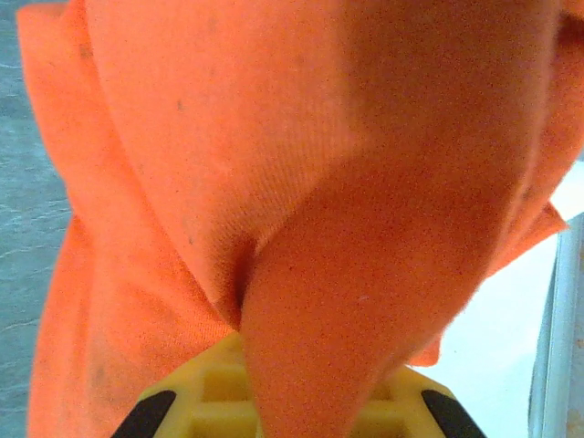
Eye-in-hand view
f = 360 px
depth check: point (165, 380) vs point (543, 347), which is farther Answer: point (543, 347)
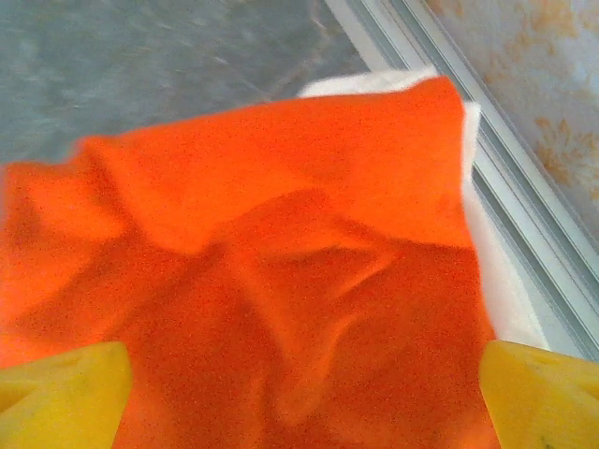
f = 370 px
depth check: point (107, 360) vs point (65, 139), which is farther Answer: point (65, 139)
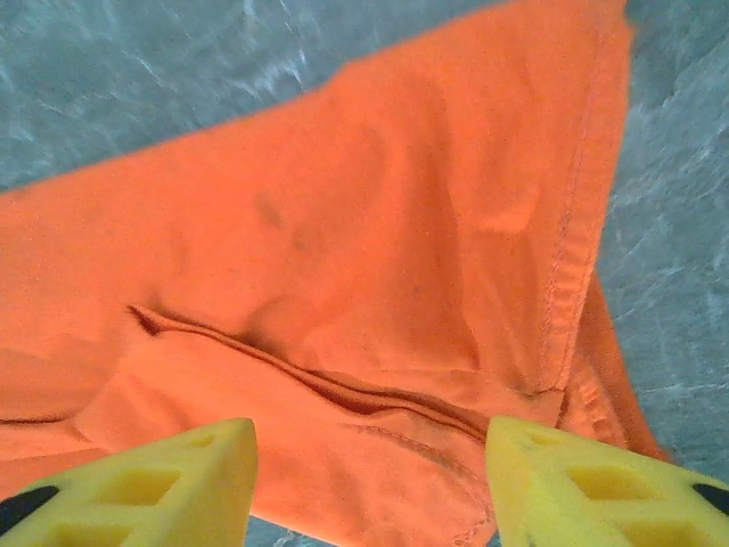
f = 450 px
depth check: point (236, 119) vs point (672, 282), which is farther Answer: point (236, 119)
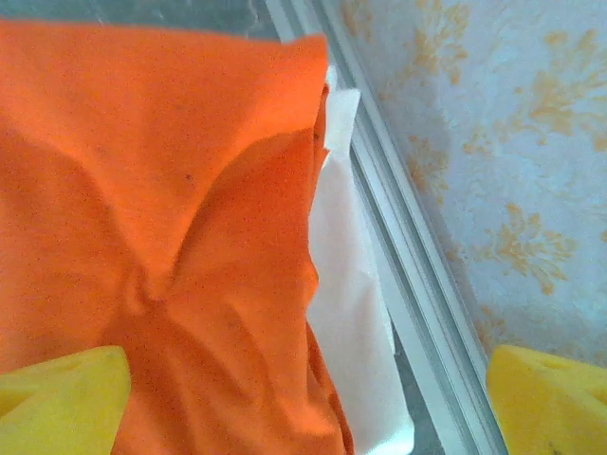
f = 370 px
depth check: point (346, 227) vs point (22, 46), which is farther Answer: point (346, 227)
